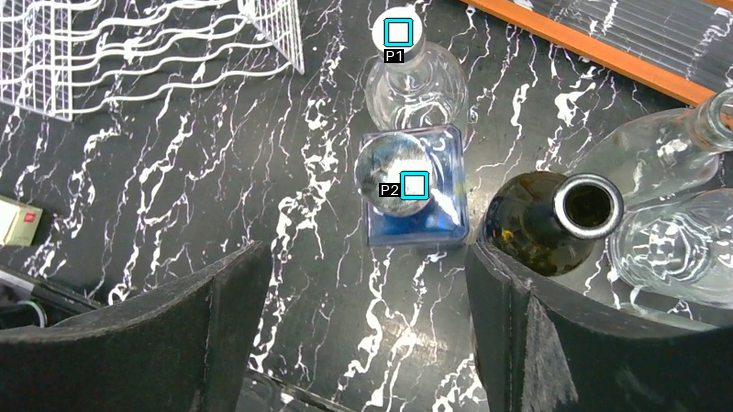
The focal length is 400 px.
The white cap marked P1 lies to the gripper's right.
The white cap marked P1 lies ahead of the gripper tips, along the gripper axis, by 16.5 centimeters.
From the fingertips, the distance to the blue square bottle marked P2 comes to 3.4 centimeters.
